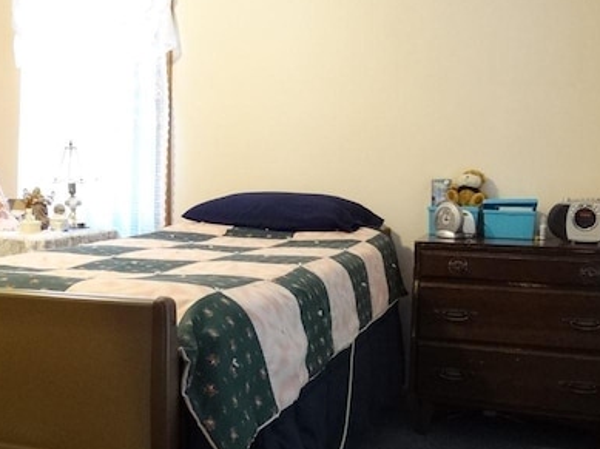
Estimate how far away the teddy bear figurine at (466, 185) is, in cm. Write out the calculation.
Edge pixels: (445, 196), (486, 196)
Actual size ≈ 15.7 cm
Apparent size = 486 − 445 = 41 px
Focal length ≈ 720 px
Depth = focal length × actual size / apparent size = 720 × 15.7 / 41 = 275.7 cm
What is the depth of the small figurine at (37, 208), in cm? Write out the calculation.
Edge pixels: (38, 187), (41, 228)
Actual size ≈ 18.4 cm
Apparent size = √((41 − 38)² + (228 − 187)²) = 41 px
Depth = focal length × actual size / apparent size = 720 × 18.4 / 41 = 323.1 cm
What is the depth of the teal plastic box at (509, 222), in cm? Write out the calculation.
Edge pixels: (480, 219), (538, 219)
Actual size ≈ 21.1 cm
Apparent size = 538 − 480 = 58 px
Depth = focal length × actual size / apparent size = 720 × 21.1 / 58 = 261.9 cm
